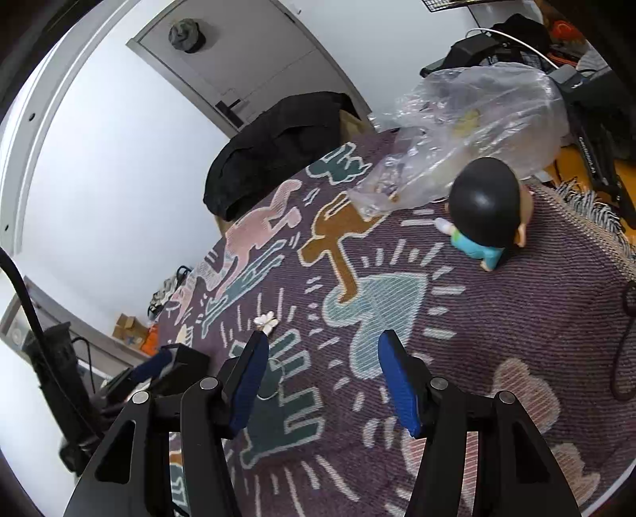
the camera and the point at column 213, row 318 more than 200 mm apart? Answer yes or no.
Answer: yes
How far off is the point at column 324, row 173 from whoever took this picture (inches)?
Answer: Looks like 16.6 in.
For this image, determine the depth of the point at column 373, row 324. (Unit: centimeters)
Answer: About 21.5 cm.
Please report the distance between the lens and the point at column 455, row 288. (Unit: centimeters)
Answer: I'd estimate 18.2 cm.
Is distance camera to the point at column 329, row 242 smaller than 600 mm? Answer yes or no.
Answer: yes
